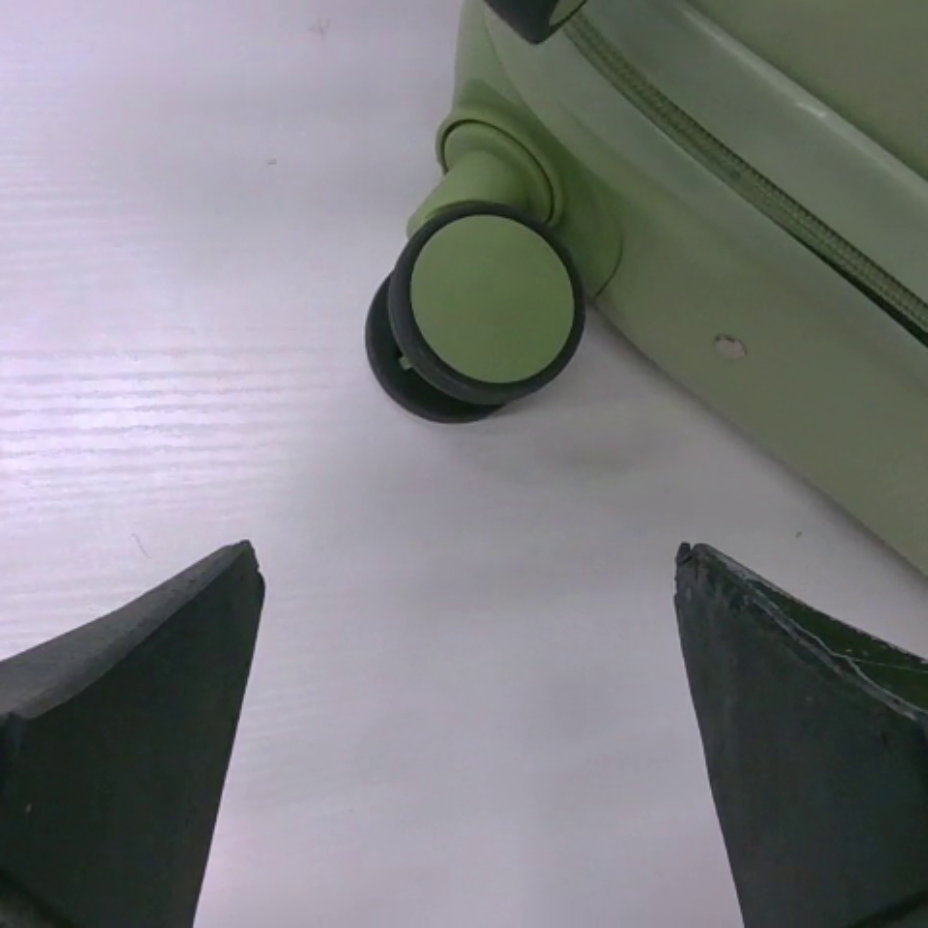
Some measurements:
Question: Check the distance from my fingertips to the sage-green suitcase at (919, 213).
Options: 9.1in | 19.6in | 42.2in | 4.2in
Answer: 4.2in

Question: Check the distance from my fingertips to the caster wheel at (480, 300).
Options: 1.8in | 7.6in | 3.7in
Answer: 3.7in

